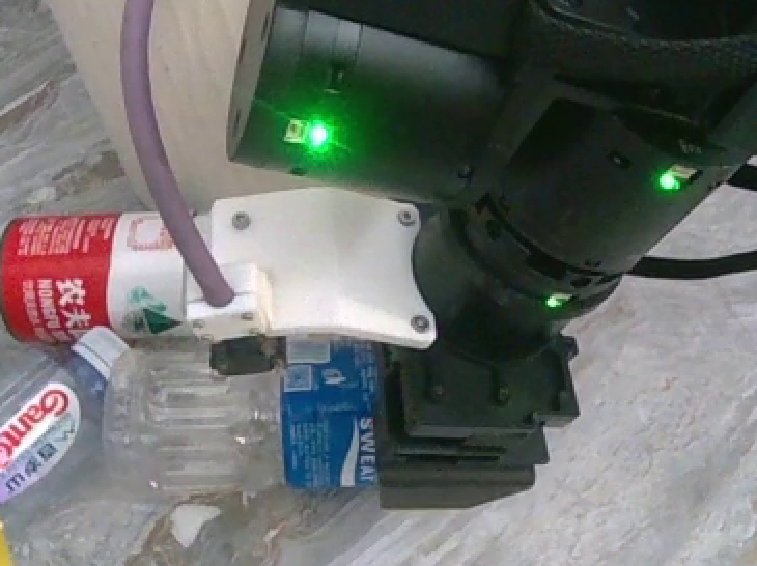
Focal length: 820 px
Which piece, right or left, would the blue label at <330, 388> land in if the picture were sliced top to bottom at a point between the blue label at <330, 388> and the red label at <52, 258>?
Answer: right
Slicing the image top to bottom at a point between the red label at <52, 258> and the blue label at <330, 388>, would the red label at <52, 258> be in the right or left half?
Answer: left
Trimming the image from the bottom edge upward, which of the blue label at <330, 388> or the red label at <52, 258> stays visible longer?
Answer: the red label
